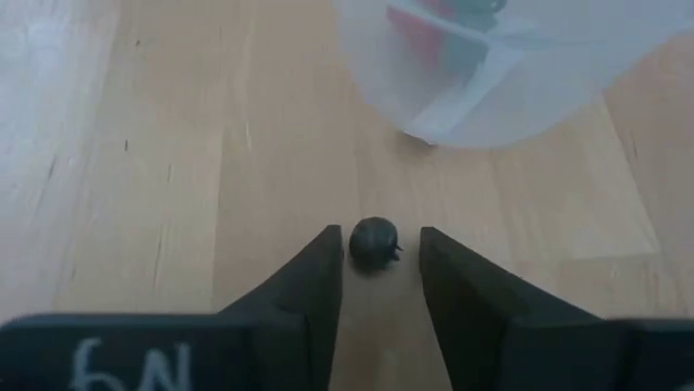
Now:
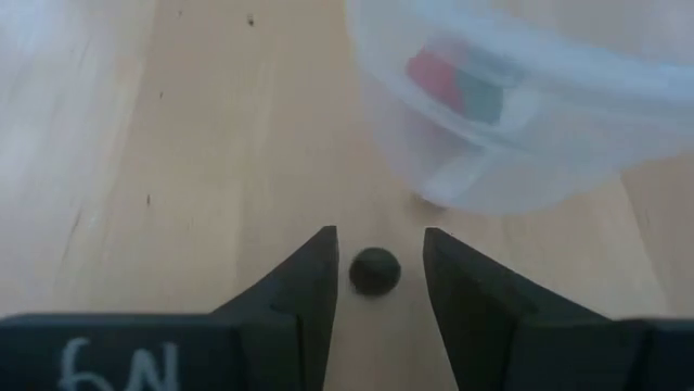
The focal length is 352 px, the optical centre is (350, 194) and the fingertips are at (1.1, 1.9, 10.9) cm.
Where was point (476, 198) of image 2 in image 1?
[465, 130]
